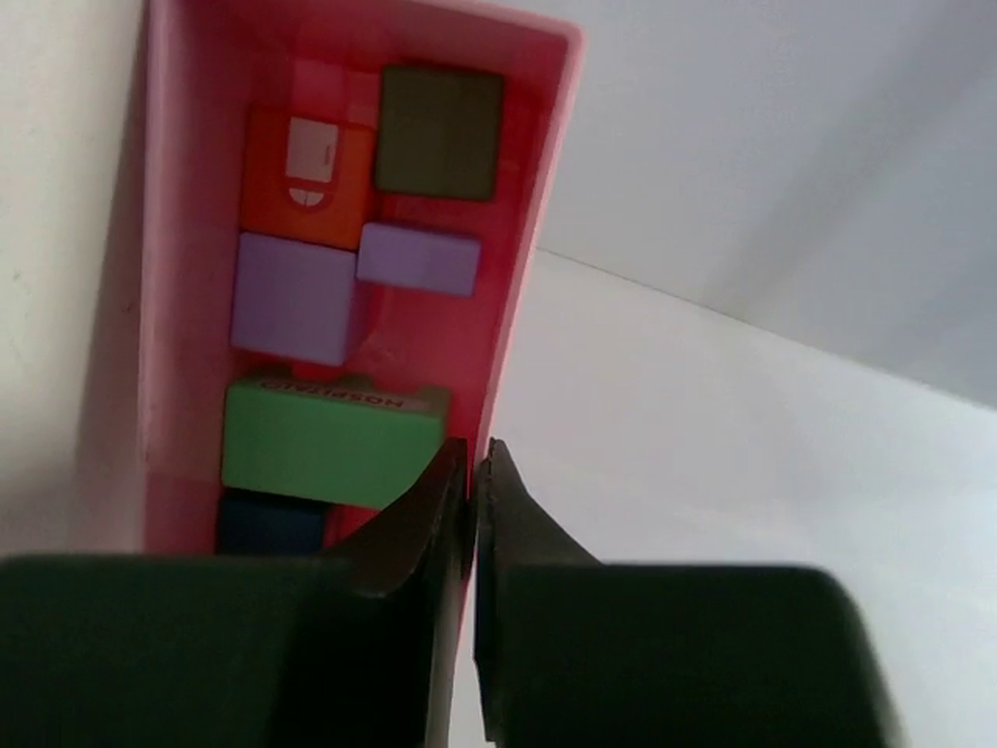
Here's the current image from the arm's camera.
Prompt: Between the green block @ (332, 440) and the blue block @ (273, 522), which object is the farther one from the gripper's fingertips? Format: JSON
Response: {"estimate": "blue block"}

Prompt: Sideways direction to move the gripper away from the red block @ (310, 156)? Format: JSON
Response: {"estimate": "right"}

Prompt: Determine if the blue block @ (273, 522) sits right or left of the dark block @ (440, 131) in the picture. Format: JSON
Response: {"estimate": "left"}

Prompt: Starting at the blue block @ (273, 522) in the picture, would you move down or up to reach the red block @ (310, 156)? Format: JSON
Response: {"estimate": "up"}

